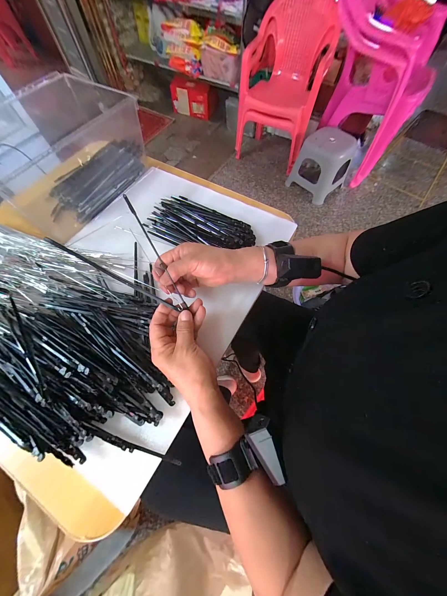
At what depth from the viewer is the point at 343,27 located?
1.147 meters

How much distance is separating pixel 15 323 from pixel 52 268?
0.099 metres

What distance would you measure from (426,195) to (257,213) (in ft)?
5.985

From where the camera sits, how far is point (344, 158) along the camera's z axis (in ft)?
4.167

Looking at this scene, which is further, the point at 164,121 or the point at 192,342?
the point at 164,121

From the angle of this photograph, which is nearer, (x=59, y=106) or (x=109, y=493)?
(x=109, y=493)

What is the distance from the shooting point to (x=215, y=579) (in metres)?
0.524

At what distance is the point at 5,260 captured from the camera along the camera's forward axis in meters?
0.353

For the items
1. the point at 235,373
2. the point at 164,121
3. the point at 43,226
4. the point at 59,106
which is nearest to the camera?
the point at 43,226

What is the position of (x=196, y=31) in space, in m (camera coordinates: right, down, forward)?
(-0.194, -1.935, 1.562)

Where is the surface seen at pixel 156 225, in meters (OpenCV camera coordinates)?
(-0.134, -0.145, 0.430)

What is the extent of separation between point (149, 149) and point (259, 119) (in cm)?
99.3

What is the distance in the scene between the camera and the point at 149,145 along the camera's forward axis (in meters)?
1.837

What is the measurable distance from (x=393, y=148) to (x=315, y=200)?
2.485ft

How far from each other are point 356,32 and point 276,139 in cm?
66.2

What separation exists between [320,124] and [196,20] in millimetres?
1241

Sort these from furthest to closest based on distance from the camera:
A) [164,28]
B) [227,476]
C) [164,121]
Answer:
[164,121], [164,28], [227,476]

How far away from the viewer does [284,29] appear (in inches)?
49.94

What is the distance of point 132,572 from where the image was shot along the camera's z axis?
0.455 metres

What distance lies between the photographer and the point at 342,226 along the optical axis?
139.8cm

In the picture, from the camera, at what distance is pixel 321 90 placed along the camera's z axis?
1.349 metres

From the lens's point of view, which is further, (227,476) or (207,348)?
(207,348)

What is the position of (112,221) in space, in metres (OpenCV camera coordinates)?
(-0.230, -0.158, 0.444)
